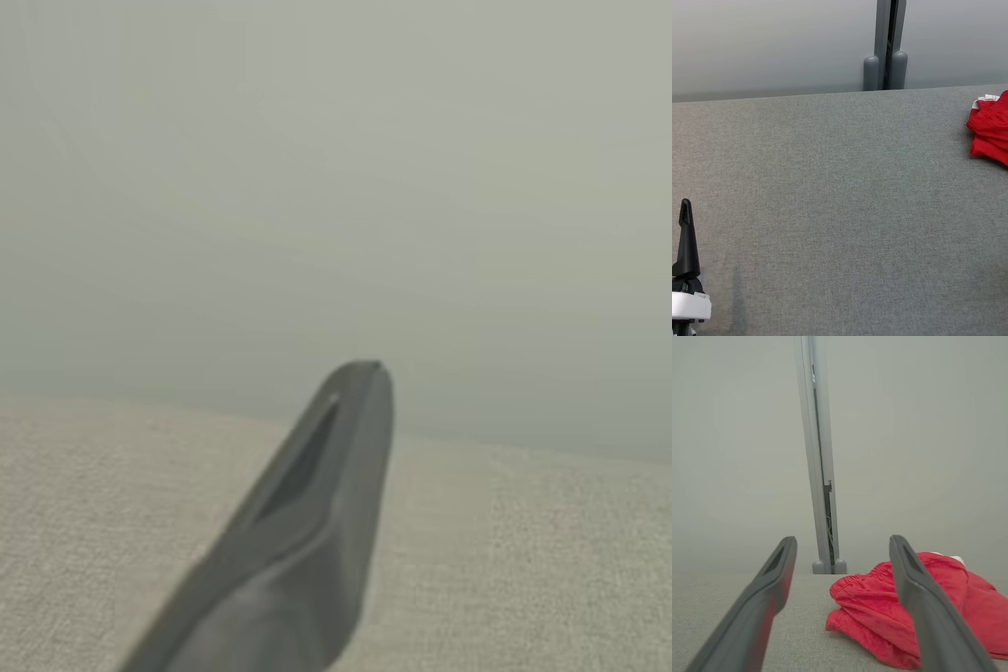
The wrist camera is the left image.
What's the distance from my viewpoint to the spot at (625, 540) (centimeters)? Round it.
39 cm
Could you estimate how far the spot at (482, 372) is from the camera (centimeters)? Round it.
73 cm
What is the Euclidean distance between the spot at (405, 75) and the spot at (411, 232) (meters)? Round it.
0.11 m
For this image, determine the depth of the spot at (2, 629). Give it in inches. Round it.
13 in
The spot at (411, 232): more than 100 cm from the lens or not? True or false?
false
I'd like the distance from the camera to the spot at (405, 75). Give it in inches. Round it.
25 in
